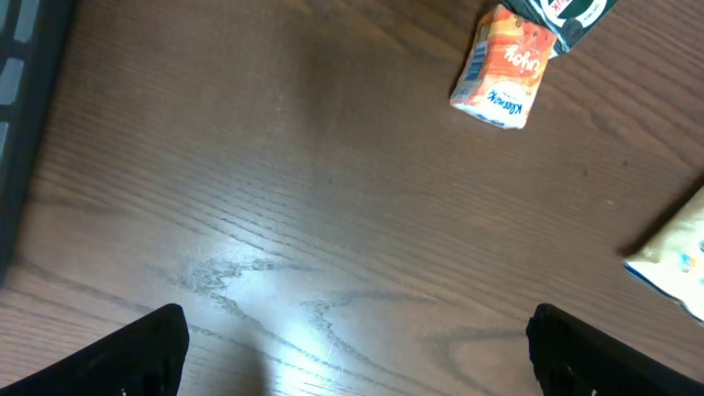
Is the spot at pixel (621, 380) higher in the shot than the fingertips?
No.
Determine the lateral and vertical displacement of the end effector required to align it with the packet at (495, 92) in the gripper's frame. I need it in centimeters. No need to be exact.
Shift 10 cm right and 3 cm up.
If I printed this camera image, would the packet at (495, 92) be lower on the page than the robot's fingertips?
No.
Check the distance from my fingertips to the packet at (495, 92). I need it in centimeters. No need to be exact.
The gap is 21 cm.
